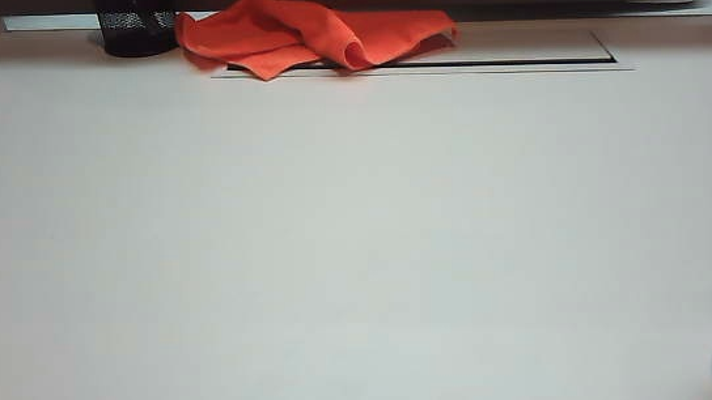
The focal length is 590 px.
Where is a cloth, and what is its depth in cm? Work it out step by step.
Pixel: (263, 34)
Endpoints: (175, 26), (409, 51)
Size in the image = sqrt((409 - 175)^2 + (51 - 26)^2) = 235 px
Real size: about 25.6 cm
Depth = focal length * real size / size in the image = 590 * 25.6 / 235 = 64.3 cm
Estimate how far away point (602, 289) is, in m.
0.310
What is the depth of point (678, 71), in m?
0.539
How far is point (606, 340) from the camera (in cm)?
28.2
